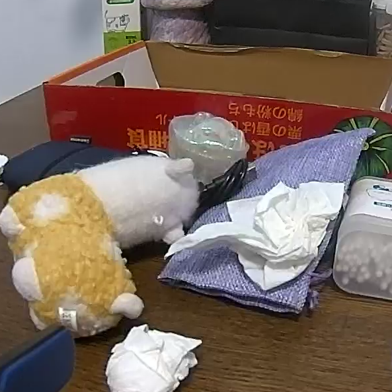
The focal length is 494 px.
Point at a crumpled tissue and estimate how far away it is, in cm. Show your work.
Pixel: (149, 367)
Edge pixels: (108, 360), (183, 381)
Span in the image = √((183 - 108)² + (381 - 360)²) = 78 px
Real span ≈ 3.5 cm
Depth = focal length · real span / span in the image = 494 · 3.5 / 78 = 22.2 cm
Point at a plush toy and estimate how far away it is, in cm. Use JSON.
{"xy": [88, 242], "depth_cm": 24.1}
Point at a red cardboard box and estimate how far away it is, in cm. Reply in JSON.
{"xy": [86, 114], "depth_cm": 43.1}
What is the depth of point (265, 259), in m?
0.257
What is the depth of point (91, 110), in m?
0.428
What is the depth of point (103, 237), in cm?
25.2
